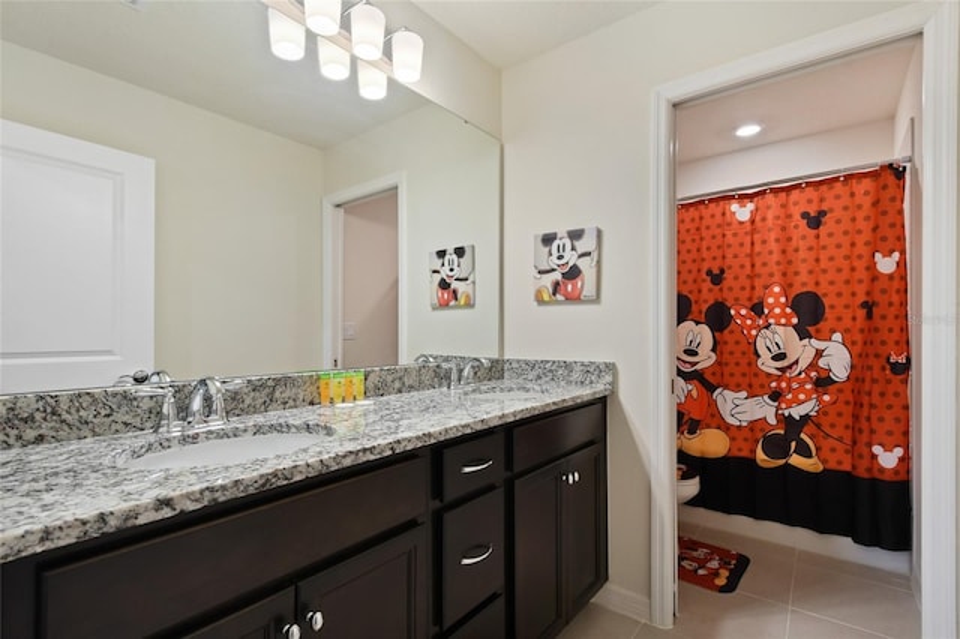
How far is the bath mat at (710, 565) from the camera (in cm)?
221.5
